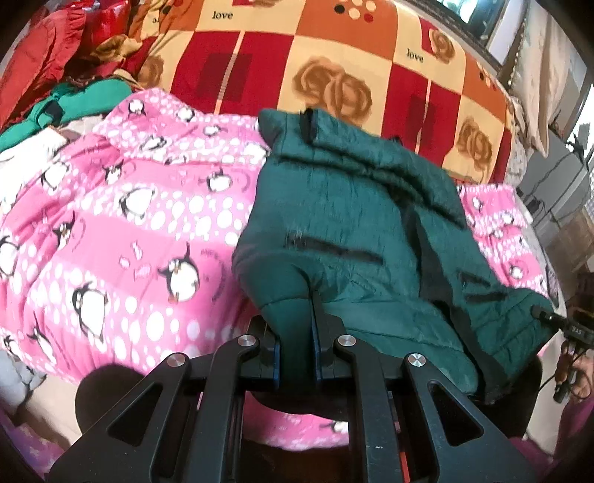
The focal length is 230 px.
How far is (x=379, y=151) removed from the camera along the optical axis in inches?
13.48

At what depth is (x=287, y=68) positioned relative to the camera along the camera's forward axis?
426 millimetres

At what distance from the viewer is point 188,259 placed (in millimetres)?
209

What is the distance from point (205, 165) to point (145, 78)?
0.390m

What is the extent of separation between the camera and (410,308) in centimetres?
21.0

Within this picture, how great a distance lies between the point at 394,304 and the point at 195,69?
0.618 metres

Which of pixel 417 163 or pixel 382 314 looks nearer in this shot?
pixel 382 314

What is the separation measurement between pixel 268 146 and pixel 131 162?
23.8 cm

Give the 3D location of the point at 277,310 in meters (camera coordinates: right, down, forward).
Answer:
(-0.008, 0.029, 0.098)

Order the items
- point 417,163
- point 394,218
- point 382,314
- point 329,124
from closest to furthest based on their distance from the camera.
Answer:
point 382,314 < point 394,218 < point 329,124 < point 417,163

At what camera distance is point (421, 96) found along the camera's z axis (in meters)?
0.465

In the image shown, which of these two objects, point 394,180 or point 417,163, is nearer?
point 394,180

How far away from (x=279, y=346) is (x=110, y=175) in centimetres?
36.2

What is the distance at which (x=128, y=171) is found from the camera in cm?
27.2

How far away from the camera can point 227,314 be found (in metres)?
0.188

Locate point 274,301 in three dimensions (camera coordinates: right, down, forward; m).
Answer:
(-0.009, 0.027, 0.103)

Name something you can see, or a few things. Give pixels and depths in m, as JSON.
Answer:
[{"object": "dark green quilted jacket", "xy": [356, 238], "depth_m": 0.258}, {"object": "pink penguin-print blanket", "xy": [111, 238], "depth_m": 0.195}]

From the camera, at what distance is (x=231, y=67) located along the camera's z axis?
0.413 m
